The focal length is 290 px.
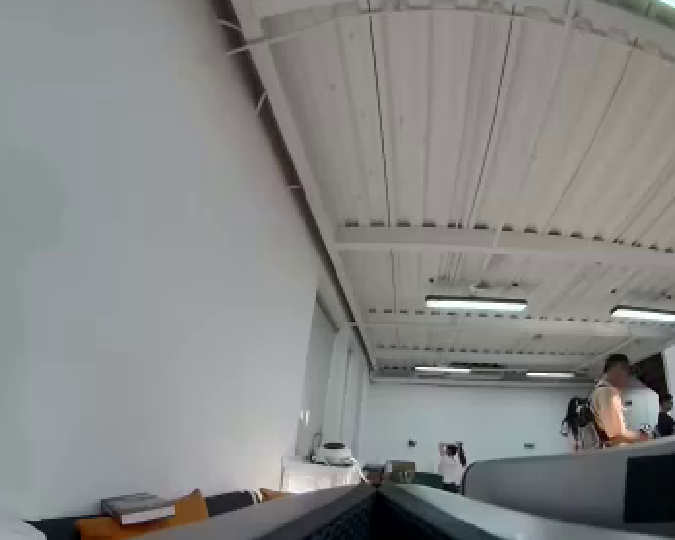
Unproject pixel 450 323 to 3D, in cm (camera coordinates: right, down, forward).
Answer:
(167.0, 74.6, 405.8)

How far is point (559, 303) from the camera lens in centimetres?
323.8

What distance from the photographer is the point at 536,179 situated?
195.2cm

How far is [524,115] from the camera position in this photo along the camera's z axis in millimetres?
1599

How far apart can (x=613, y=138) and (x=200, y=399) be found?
9.343 ft

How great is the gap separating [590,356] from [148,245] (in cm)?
641.9

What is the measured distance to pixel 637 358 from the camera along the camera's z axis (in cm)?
372.1

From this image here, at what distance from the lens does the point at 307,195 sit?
225.8 cm

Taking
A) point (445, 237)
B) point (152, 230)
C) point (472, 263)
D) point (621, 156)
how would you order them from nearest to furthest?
point (152, 230) < point (621, 156) < point (445, 237) < point (472, 263)

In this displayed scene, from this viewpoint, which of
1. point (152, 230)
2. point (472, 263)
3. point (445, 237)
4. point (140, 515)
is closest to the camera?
point (140, 515)

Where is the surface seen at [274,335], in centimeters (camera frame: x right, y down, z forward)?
(-42.2, 41.7, 189.5)

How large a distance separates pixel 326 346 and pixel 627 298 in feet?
13.463

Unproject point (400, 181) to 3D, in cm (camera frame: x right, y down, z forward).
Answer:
(47.6, -70.0, 228.4)

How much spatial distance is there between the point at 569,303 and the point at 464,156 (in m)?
2.762

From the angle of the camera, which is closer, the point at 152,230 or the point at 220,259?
the point at 152,230

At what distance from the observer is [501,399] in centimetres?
436.2

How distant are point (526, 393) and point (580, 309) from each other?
2.034m

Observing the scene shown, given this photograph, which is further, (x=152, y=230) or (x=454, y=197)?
(x=454, y=197)

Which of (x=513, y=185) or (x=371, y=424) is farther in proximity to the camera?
(x=371, y=424)

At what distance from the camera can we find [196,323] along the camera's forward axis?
1187 millimetres

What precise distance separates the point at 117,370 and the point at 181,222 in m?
0.608

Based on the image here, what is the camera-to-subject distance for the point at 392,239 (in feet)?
8.635

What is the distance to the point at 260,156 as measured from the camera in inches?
71.94
